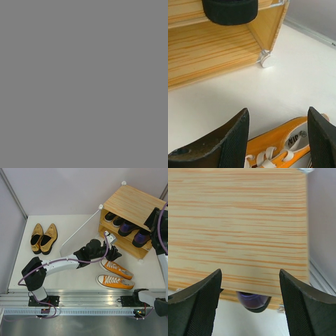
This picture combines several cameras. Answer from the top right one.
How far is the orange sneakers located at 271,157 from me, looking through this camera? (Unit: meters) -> 0.286 meters
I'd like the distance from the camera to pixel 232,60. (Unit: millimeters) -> 424 millimeters
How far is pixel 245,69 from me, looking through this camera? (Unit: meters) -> 0.437 meters
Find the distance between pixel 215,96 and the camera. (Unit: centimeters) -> 39.9 centimeters
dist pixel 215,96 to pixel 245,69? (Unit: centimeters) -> 8.4 centimeters
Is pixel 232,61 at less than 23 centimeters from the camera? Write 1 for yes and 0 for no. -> 0
